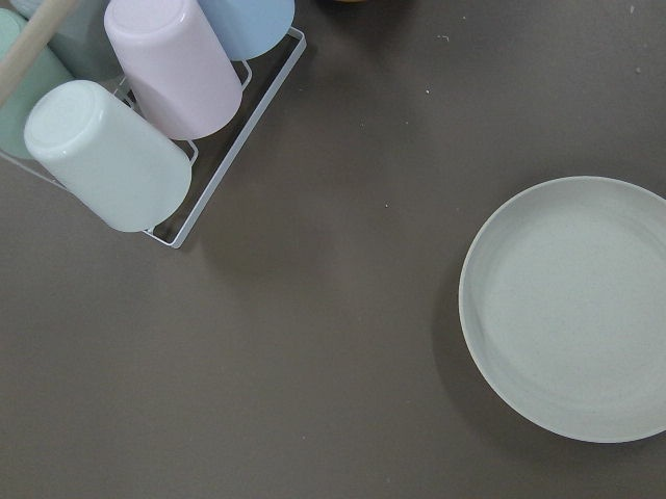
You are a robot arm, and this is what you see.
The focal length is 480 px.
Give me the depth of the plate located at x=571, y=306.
~385 mm

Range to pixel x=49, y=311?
~430 mm

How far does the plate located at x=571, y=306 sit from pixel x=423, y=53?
~255 mm

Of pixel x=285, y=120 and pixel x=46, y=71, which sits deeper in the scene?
pixel x=285, y=120

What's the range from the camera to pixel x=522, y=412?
~356 mm

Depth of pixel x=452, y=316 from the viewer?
~396 mm

